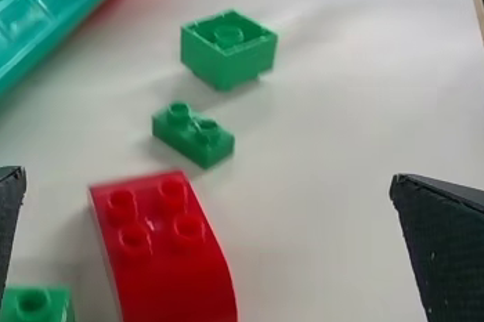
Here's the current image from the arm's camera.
Can you estimate how wide the square green brick at (x=194, y=136) actually is? -> 1.6 cm
Which is nearest the camera out of the square green brick at (x=194, y=136) and the red block at (x=169, y=271)? -> The red block
Let me know the length of the square green brick at (x=194, y=136). -> 3.3 cm
